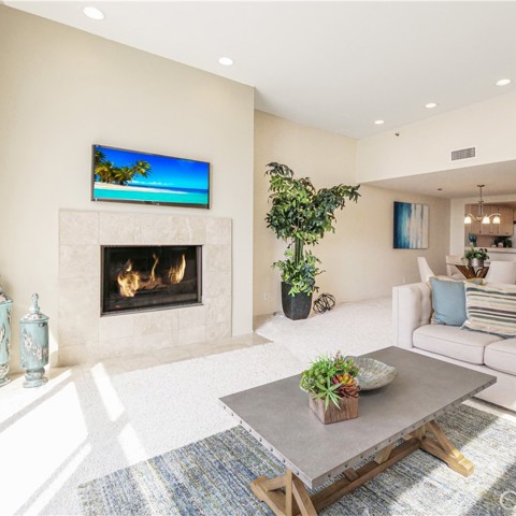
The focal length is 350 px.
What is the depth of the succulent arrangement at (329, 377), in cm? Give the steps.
Edges: (299, 383), (358, 383)
Actual span: about 25.0 cm
Span in the image = 358 - 299 = 59 px
Depth = focal length * actual span / span in the image = 350 * 25.0 / 59 = 148.3 cm
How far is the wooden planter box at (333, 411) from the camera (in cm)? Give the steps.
Edges: (309, 407), (358, 406)
Actual span: about 20.7 cm
Span in the image = sqrt((358 - 309)^2 + (407 - 406)^2) = 49 px
Depth = focal length * actual span / span in the image = 350 * 20.7 / 49 = 147.9 cm
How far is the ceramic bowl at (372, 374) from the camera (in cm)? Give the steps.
Edges: (347, 357), (395, 375)
Actual span: about 26.7 cm
Span in the image = sqrt((395 - 347)^2 + (375 - 357)^2) = 51 px
Depth = focal length * actual span / span in the image = 350 * 26.7 / 51 = 183.2 cm
